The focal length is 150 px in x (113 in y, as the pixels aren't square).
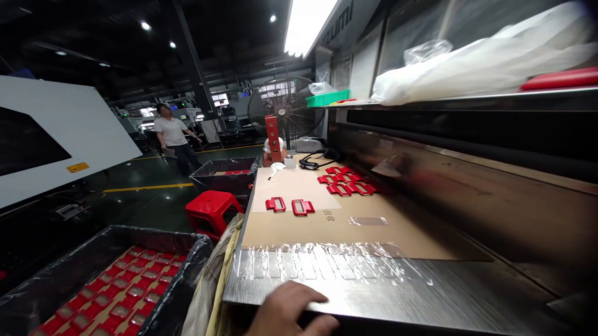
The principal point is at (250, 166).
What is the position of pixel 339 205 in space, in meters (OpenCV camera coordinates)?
(0.324, 0.187, 0.537)

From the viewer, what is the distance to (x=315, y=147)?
1.07 m

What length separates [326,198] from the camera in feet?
1.89

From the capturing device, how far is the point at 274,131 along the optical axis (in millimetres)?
828

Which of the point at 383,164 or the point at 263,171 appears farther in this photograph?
the point at 263,171

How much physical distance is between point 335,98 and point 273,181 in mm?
654

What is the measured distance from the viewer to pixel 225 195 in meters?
1.26

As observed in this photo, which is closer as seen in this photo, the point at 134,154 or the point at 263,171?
the point at 263,171

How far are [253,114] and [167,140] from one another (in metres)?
2.53

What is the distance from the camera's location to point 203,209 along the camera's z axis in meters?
1.08

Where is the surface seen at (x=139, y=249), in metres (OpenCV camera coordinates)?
(-0.689, 0.681, 0.909)

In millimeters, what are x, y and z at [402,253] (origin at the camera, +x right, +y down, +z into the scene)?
(357, 273, 346)

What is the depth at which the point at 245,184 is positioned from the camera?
1257 mm

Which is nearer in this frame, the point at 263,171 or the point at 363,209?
the point at 363,209

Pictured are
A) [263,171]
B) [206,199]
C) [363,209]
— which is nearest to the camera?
[363,209]

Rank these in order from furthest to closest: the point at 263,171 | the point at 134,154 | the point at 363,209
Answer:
the point at 134,154 → the point at 263,171 → the point at 363,209

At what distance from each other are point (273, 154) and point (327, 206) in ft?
1.66

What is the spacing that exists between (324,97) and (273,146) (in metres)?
0.42

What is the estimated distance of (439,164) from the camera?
1.278 ft

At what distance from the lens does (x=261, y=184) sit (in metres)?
0.76

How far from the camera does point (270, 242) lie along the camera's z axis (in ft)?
1.41

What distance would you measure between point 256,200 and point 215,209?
565 mm

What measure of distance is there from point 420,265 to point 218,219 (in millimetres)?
1000
